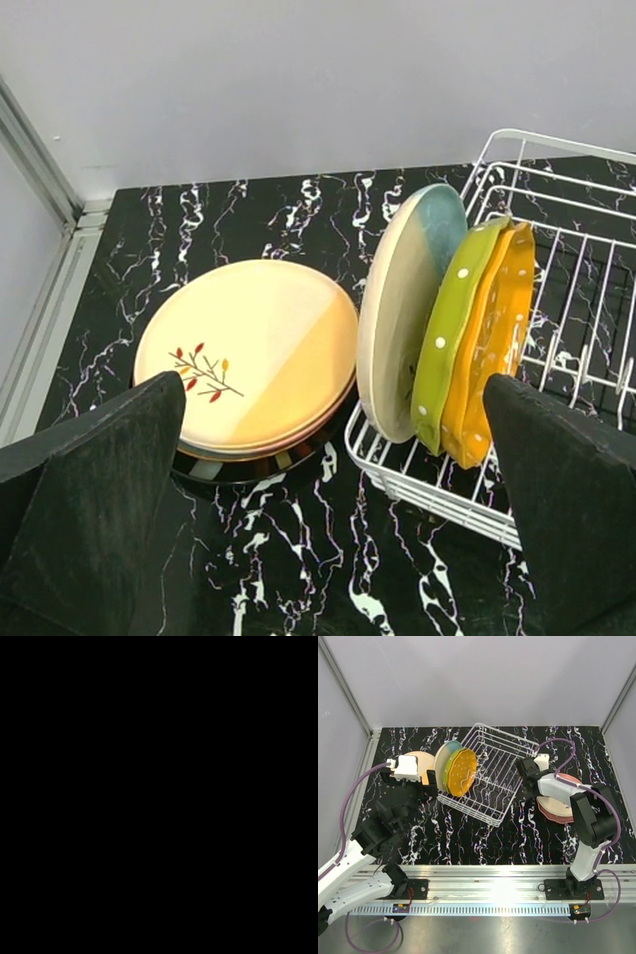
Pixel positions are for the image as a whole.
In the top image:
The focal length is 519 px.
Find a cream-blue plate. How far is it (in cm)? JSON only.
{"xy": [403, 312], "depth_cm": 36.2}
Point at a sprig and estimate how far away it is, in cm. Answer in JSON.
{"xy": [206, 370], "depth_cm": 46.5}
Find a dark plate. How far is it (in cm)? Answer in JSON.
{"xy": [238, 464], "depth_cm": 43.7}
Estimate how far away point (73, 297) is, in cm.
60.5
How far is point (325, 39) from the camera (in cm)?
56.0
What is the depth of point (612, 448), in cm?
9.0
